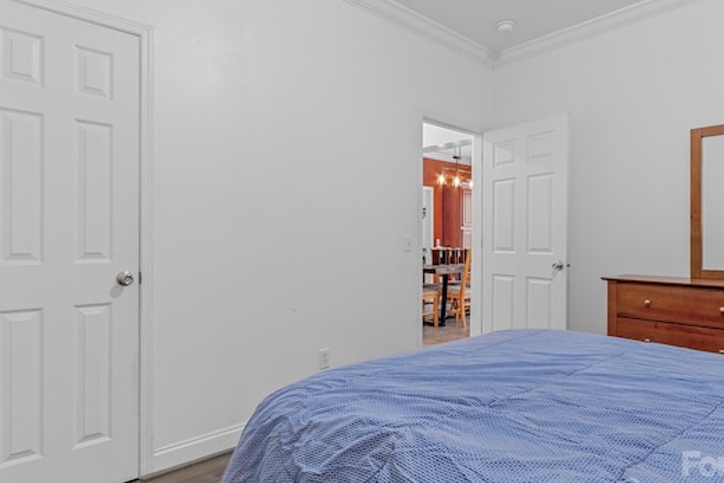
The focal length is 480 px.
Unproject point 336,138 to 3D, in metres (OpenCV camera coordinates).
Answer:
(-0.16, -0.66, 3.04)

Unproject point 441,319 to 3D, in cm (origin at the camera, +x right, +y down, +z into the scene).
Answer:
(105, 103, 624)

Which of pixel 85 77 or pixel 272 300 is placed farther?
pixel 272 300

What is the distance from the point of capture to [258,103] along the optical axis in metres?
2.67

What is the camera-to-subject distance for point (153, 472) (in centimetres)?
229

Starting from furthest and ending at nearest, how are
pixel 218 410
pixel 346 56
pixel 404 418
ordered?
pixel 346 56
pixel 218 410
pixel 404 418

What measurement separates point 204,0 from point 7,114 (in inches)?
42.5

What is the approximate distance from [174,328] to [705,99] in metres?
3.45

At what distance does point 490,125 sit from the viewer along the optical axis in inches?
164

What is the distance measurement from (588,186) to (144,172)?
3.06 meters

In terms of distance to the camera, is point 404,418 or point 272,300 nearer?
point 404,418

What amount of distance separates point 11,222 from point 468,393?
1899 millimetres

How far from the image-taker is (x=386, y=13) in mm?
3274

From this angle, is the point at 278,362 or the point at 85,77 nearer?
the point at 85,77

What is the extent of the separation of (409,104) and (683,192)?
76.6 inches

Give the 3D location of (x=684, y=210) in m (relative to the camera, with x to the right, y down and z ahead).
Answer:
(2.13, -0.21, 3.05)

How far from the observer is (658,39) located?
3183mm

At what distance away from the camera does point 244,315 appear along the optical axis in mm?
2603

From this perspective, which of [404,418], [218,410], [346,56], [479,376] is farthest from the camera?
[346,56]

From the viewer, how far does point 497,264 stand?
3908 mm

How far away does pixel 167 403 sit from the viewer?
2.34 metres

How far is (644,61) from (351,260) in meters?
2.48

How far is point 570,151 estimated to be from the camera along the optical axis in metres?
3.68
